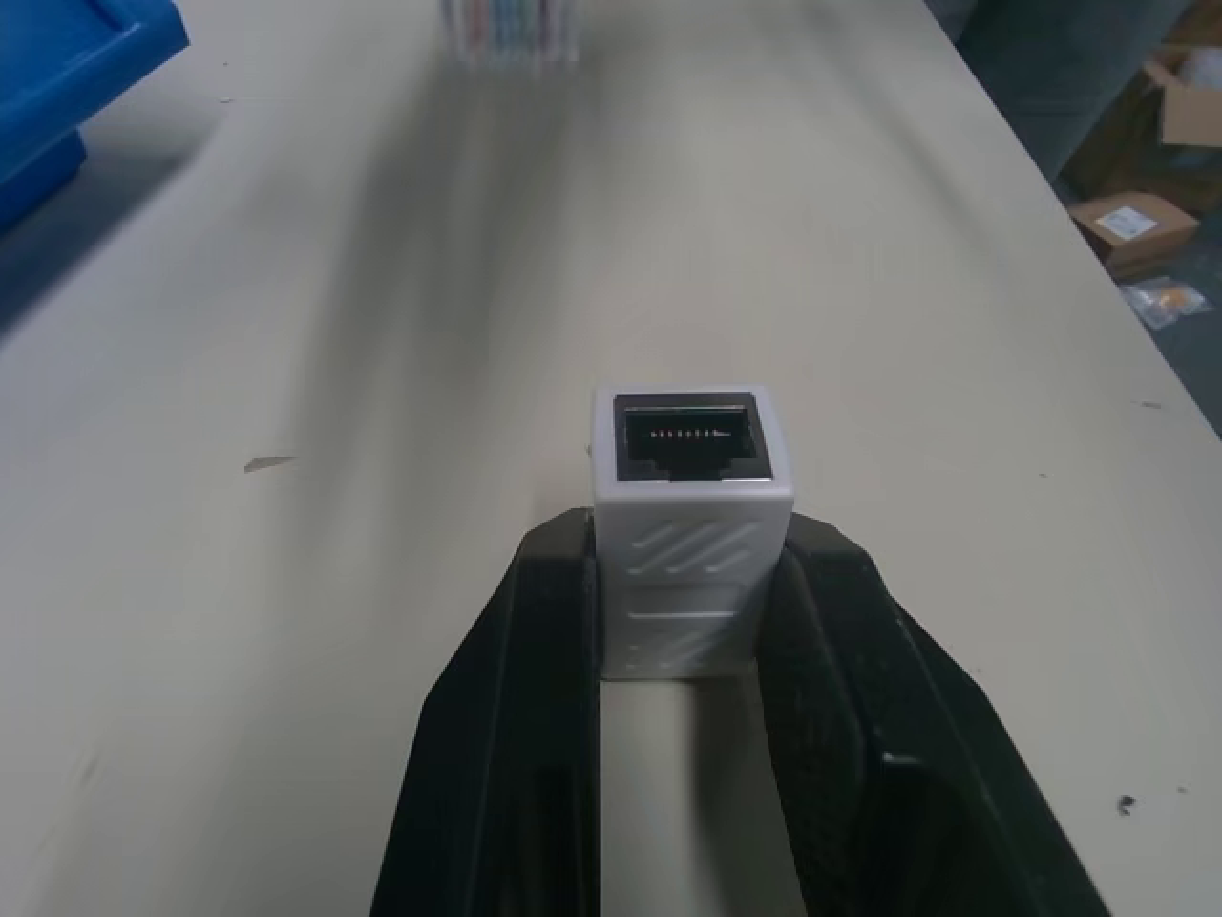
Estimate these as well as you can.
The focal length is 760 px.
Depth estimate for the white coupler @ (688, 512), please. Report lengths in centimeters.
around 7.7 centimeters

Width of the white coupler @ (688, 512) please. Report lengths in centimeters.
around 2.0 centimeters

